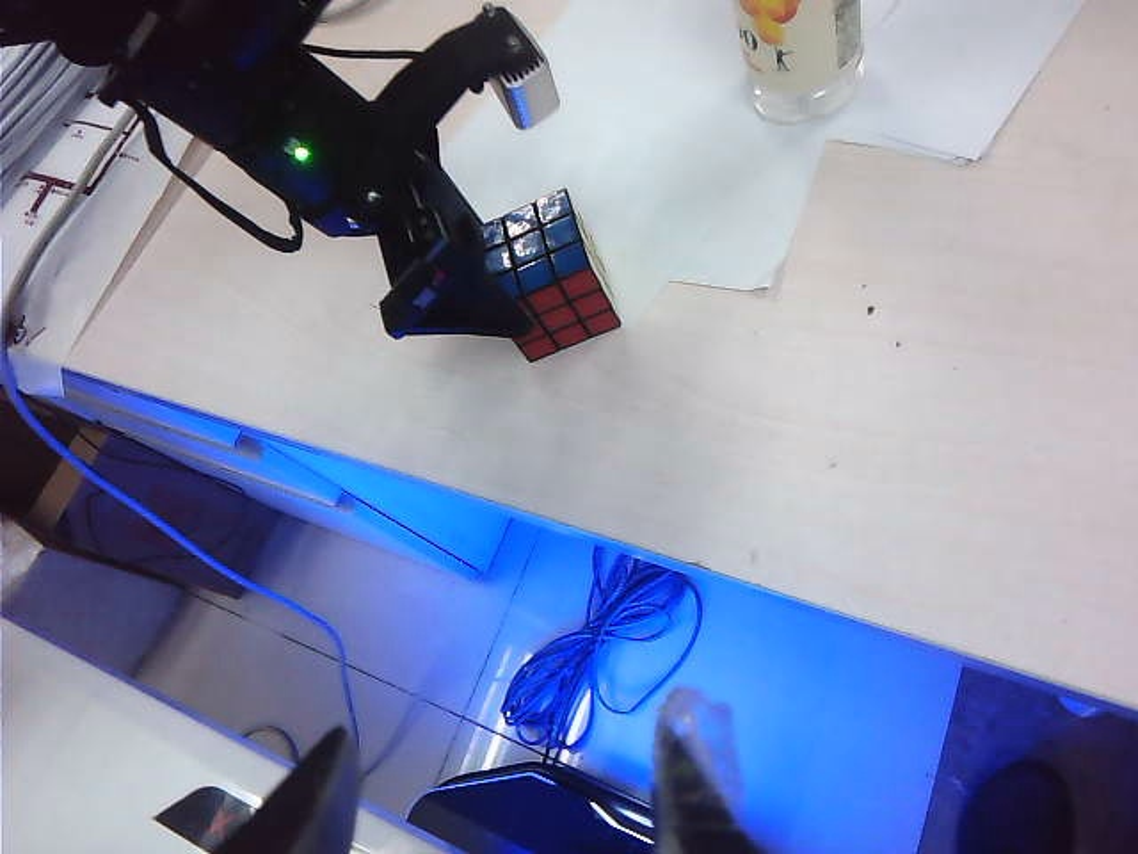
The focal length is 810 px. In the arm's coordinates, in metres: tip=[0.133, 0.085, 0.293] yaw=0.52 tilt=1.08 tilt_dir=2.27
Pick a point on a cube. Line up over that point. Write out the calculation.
Cube: at (553, 274)
Where the gripper would land: (781, 835)
Offset right in the picture ~ -0.080 m
Offset up in the picture ~ 0.247 m
Picture right, in the arm's axes = (cos(yaw), sin(yaw)) = (cos(0.52), sin(0.52)) = (0.868, 0.497)
Picture up, in the arm's axes = (-sin(yaw), cos(yaw)) = (-0.497, 0.868)
Move = offset right * picture right + offset up * picture up = -0.080 * (0.868, 0.497) + 0.247 * (-0.497, 0.868) = (-0.192, 0.175) m
Target = tip + move = (0.133, 0.085) + (-0.192, 0.175) = (-0.059, 0.260) m
Length of the move = sqrt((-0.192)**2 + 0.175**2) = 0.260 m
Lined up to begin with (within 0.02 m)? 0.260 >= 0.02, so no
